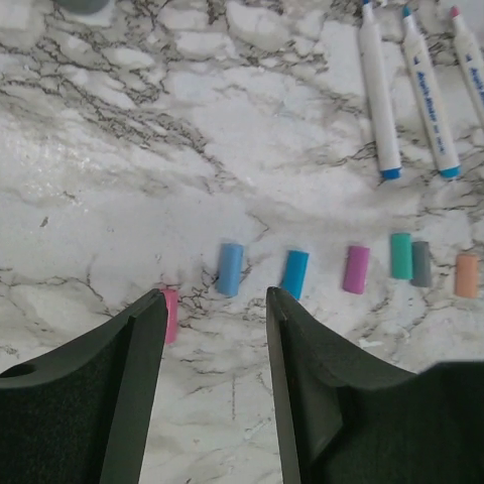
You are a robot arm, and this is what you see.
- Which way would a fan aimed from the blue cap at (229, 272) at the pink pen cap at (357, 252) push the air, right or left as seen by the camera? Format: JSON
- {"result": "right"}
- Reading the image from its right edge, does the pink pen cap at (357, 252) come later than the blue cap at (229, 272)? Format: JSON
- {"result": "no"}
